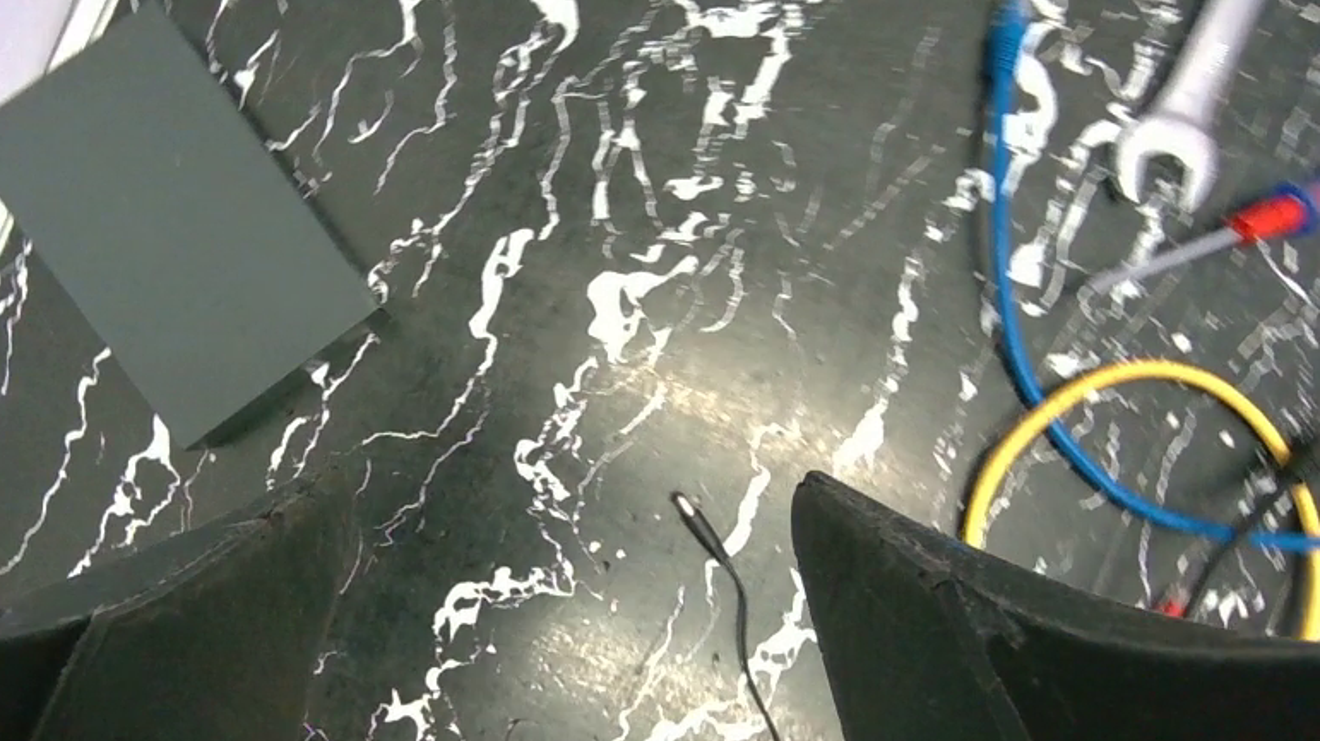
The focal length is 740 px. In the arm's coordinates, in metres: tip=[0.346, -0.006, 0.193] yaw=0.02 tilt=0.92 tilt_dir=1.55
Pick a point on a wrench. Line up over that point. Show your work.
Wrench: at (1195, 101)
Where the gripper would land: (557, 454)
Gap right in the picture: about 0.287 m
Gap up in the picture: about 0.157 m
Picture right, in the arm's axes = (cos(yaw), sin(yaw)) = (cos(0.02), sin(0.02)) = (1.000, 0.020)
Picture up, in the arm's axes = (-sin(yaw), cos(yaw)) = (-0.020, 1.000)
Move = gap right * picture right + gap up * picture up = 0.287 * (1.000, 0.020) + 0.157 * (-0.020, 1.000) = (0.284, 0.163) m
Target = tip + move = (0.346, -0.006) + (0.284, 0.163) = (0.630, 0.157) m
Distance to move = sqrt(0.284^2 + 0.163^2) = 0.327 m
Lined up before the move (within 0.02 m)? 0.327 >= 0.02, so no
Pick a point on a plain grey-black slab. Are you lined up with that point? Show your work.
Plain grey-black slab: at (168, 218)
Where the gripper would land: (557, 454)
Gap right in the picture: about -0.159 m
Gap up in the picture: about 0.097 m
Picture right, in the arm's axes = (cos(yaw), sin(yaw)) = (cos(0.02), sin(0.02)) = (1.000, 0.020)
Picture up, in the arm's axes = (-sin(yaw), cos(yaw)) = (-0.020, 1.000)
Move = gap right * picture right + gap up * picture up = -0.159 * (1.000, 0.020) + 0.097 * (-0.020, 1.000) = (-0.161, 0.094) m
Target = tip + move = (0.346, -0.006) + (-0.161, 0.094) = (0.185, 0.088) m
Distance to move = sqrt((-0.161)^2 + 0.094^2) = 0.186 m
Lined up (within 0.02 m)? 0.186 >= 0.02, so no
